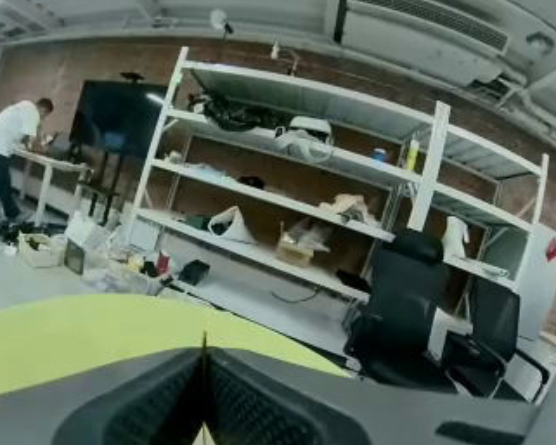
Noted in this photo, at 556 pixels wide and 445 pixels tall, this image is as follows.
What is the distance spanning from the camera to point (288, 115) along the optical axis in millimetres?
2641

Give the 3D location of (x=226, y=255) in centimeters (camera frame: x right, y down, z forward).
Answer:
(-52.6, 34.4, 268.3)

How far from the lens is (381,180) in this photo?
2.378 m

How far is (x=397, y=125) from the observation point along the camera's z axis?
222.0 centimetres

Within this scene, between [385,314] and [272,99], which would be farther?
[272,99]

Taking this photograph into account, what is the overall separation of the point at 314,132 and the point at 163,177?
5.539ft

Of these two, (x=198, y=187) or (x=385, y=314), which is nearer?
(x=385, y=314)

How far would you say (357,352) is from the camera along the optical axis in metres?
1.384

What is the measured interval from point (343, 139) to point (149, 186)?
213.5 centimetres

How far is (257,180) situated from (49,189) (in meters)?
3.261

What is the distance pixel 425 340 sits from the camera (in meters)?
1.626

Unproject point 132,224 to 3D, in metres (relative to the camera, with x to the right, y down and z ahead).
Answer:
(-1.235, 0.016, 2.024)

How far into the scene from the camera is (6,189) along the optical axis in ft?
6.092

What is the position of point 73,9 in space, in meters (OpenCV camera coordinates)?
(-2.983, -3.520, 2.652)

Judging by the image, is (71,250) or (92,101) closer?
(71,250)

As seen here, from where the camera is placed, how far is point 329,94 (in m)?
2.015

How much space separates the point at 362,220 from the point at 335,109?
1.021m

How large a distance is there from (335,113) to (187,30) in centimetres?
205.8

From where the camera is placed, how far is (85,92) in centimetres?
237.4

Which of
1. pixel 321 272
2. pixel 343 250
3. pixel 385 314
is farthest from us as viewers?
pixel 343 250

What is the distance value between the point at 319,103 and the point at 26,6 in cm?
488.3

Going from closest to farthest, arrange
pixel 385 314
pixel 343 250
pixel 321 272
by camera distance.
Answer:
pixel 385 314 → pixel 321 272 → pixel 343 250

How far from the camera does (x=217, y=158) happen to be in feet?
8.854
